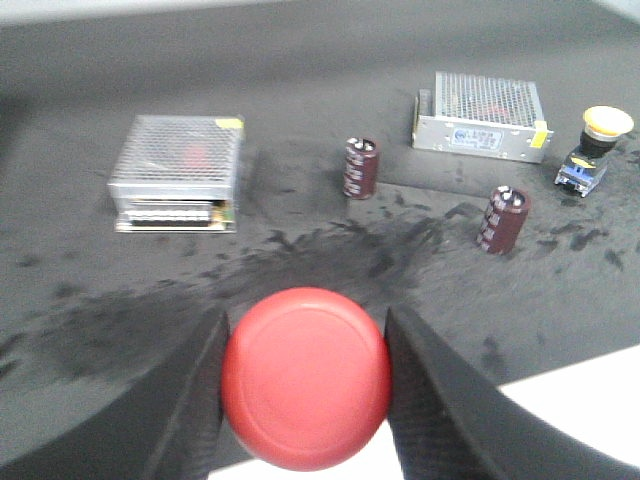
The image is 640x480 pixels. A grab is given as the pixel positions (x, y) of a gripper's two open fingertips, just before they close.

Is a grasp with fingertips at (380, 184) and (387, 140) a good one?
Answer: No

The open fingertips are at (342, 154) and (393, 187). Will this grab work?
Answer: Yes

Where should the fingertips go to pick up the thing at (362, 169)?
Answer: [[333, 171], [387, 176]]

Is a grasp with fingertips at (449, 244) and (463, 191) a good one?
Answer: No

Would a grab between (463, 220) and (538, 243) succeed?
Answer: Yes

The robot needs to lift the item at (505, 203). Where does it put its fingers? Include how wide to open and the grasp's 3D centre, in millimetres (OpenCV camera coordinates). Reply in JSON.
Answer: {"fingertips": [[469, 216], [534, 237]], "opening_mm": 51, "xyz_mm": [157, 7, 406]}

